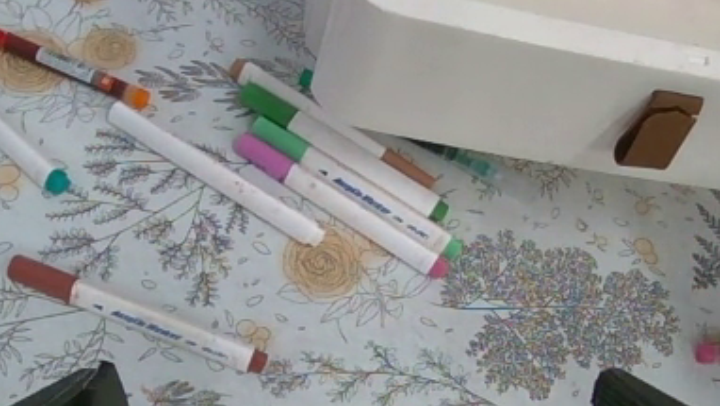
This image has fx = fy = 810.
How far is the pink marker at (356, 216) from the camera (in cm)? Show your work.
Actual span ≈ 12.4 cm
Endpoints: (238, 140), (445, 274)
Span in the image = √((445 - 238)² + (274 - 140)²) = 247 px
Distance = focal length · actual span / span in the image = 810 · 12.4 / 247 = 40.7 cm
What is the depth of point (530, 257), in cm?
42.7
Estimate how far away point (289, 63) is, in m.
0.44
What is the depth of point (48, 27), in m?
0.42
